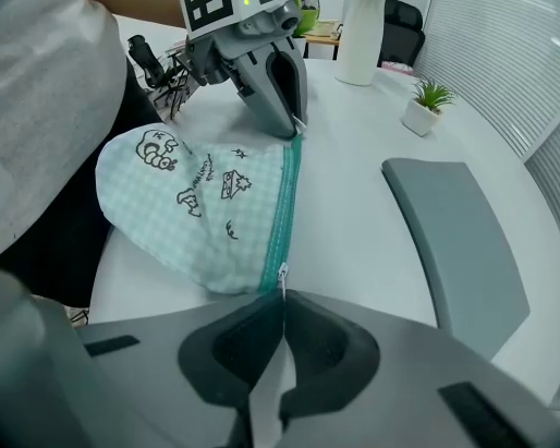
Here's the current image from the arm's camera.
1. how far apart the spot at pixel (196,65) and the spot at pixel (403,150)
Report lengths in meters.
Going straight from the spot at pixel (196,65) to the spot at pixel (403,150) covers 0.26 meters.
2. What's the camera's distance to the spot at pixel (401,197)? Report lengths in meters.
The camera sees the spot at pixel (401,197) at a depth of 0.13 meters.
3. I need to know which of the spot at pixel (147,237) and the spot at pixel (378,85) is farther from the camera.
Between the spot at pixel (147,237) and the spot at pixel (378,85), the more distant from the lens is the spot at pixel (378,85).
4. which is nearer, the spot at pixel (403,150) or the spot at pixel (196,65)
Looking at the spot at pixel (403,150) and the spot at pixel (196,65), what sits nearer the lens is the spot at pixel (196,65).
